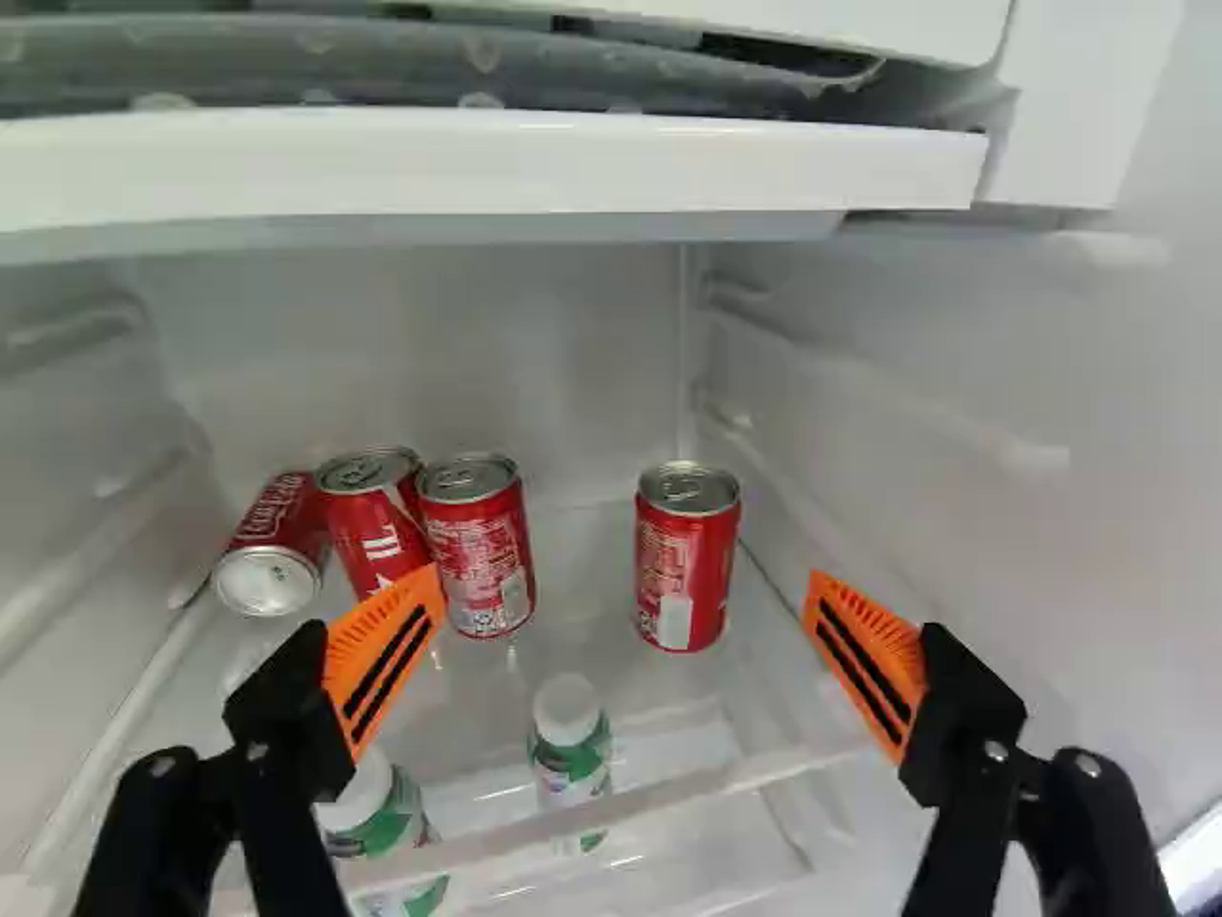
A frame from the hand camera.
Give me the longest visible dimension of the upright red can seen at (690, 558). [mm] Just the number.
111

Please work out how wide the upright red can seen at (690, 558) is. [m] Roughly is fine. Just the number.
0.05

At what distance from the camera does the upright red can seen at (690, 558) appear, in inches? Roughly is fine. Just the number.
9

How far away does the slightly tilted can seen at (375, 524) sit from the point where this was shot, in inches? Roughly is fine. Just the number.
10

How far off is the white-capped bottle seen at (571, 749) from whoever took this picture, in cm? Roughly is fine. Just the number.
27

